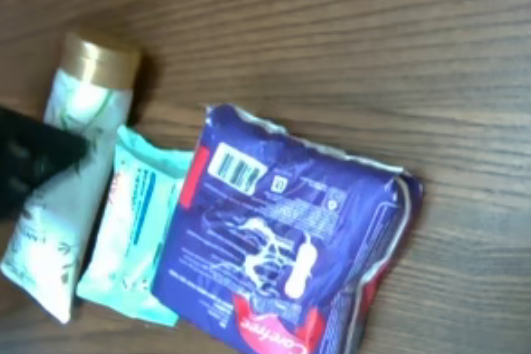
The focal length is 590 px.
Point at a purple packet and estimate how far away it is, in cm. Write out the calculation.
Pixel: (297, 212)
Edges: (243, 350), (319, 145)
Size in the image = sqrt((319 - 243)^2 + (350 - 145)^2) = 219 px
Physical size: about 12.5 cm
Depth = focal length * physical size / size in the image = 590 * 12.5 / 219 = 33.7 cm
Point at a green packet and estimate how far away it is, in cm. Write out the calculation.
Pixel: (149, 167)
Edges: (125, 313), (167, 150)
Size in the image = sqrt((167 - 125)^2 + (313 - 150)^2) = 168 px
Physical size: about 11.9 cm
Depth = focal length * physical size / size in the image = 590 * 11.9 / 168 = 41.8 cm
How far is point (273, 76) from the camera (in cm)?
38.0
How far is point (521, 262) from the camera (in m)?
0.32
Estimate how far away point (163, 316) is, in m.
0.41
